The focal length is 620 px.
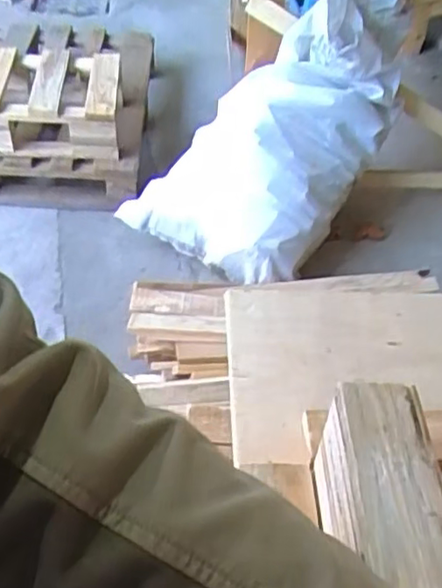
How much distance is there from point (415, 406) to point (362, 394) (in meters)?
0.036

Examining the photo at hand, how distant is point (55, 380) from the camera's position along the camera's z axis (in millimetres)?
275

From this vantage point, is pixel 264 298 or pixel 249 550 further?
pixel 264 298

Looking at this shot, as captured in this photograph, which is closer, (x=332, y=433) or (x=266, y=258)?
(x=332, y=433)

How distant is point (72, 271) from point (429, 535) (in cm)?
153.7

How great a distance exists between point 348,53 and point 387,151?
436 millimetres

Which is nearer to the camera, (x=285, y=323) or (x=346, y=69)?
(x=285, y=323)

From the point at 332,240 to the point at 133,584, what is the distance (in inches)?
66.21

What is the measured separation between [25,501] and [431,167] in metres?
1.902

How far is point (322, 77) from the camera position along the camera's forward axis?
1663 mm

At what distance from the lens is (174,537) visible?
0.240 m

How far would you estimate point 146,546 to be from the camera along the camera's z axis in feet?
0.786

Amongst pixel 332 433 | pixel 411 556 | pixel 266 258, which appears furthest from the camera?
pixel 266 258

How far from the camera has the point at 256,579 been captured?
9.31 inches

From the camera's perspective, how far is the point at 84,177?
1792mm

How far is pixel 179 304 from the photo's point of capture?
1268 mm

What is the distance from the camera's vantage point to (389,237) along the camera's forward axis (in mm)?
1886

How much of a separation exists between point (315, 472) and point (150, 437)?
10.61 inches

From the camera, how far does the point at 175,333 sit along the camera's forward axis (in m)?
1.174

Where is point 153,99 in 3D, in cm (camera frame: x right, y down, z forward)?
(-24.7, -71.7, 241.7)

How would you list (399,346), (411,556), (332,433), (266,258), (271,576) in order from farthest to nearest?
(266,258)
(399,346)
(332,433)
(411,556)
(271,576)

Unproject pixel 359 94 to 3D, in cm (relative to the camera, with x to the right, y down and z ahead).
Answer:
(35.4, -50.7, 163.4)

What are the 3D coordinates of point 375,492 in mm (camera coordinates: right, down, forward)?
(94, 121, 368)
